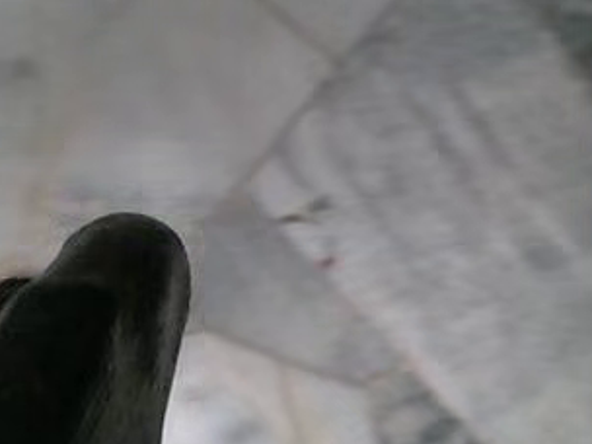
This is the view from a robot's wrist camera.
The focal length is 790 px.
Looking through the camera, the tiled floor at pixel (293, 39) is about 65.1 cm away.
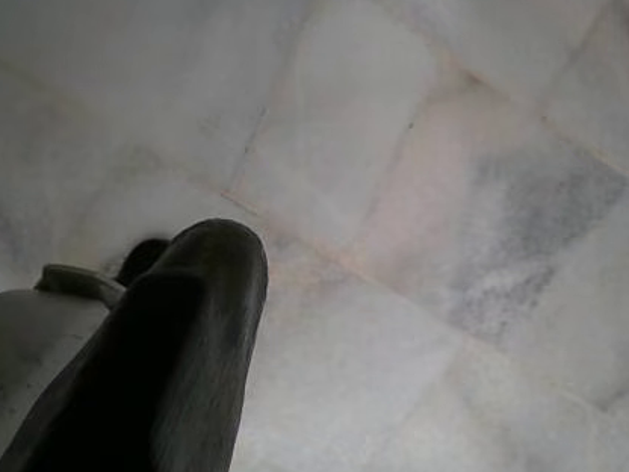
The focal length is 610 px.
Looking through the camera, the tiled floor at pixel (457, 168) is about 65.4 cm away.
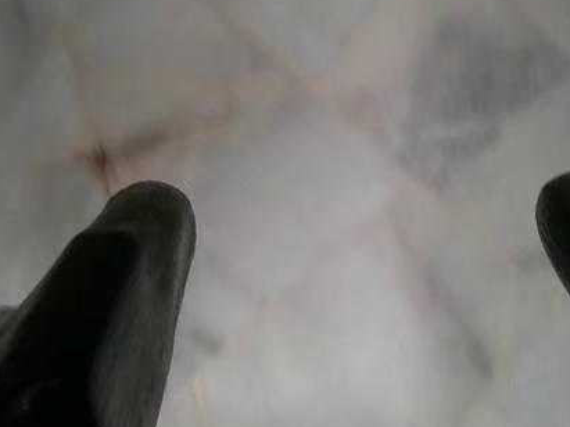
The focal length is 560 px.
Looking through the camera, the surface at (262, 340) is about 66.5 cm away.
